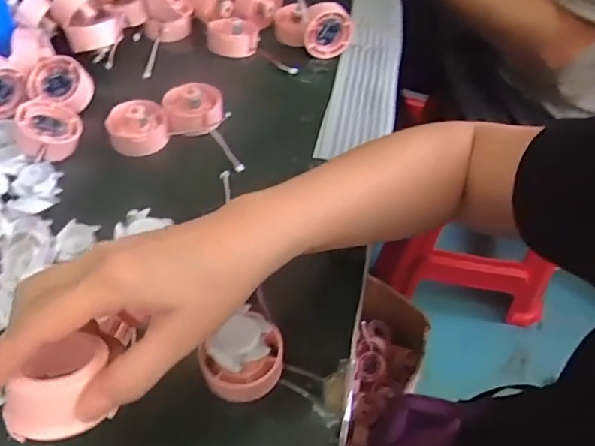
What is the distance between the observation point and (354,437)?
0.918 meters

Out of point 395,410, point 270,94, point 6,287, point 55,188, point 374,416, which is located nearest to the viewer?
point 6,287

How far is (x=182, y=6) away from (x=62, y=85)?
167 millimetres

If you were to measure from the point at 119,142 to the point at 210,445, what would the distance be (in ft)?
0.921

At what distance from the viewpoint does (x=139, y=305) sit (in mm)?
244

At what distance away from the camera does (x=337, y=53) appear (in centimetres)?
59.5

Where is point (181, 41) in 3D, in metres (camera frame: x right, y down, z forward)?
(-0.132, -0.206, 0.600)

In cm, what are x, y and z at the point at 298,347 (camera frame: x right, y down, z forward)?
(0.1, 8.6, 36.9)

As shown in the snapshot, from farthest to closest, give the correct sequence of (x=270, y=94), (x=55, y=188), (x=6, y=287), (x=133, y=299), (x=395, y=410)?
(x=270, y=94) > (x=395, y=410) > (x=55, y=188) > (x=6, y=287) > (x=133, y=299)

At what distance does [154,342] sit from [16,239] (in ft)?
0.664

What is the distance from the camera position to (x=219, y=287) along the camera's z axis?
260 millimetres

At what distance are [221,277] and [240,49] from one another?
1.253ft

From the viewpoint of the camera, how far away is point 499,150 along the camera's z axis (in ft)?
1.199

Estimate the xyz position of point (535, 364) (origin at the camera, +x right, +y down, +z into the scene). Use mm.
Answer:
(509, 303, 1160)

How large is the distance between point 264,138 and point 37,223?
21.2 cm

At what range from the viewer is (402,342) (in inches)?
42.18

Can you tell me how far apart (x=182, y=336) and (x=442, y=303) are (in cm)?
108.1

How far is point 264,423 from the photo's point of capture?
1.119ft

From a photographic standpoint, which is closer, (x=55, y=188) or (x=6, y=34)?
(x=55, y=188)

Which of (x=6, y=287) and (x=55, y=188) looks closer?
(x=6, y=287)

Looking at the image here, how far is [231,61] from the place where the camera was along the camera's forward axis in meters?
0.566

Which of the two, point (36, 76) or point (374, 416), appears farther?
point (374, 416)

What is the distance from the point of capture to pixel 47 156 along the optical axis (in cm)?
45.9
